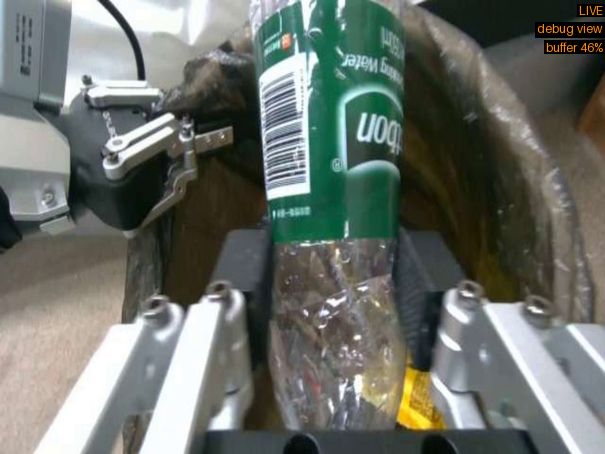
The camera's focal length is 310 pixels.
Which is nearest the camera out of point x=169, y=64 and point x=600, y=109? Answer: Point x=169, y=64
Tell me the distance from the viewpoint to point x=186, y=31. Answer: 391 mm
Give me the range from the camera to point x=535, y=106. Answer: 670 mm
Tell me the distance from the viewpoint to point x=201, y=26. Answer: 390 mm
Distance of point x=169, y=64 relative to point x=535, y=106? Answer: 743 mm
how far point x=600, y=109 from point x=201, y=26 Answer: 774 mm
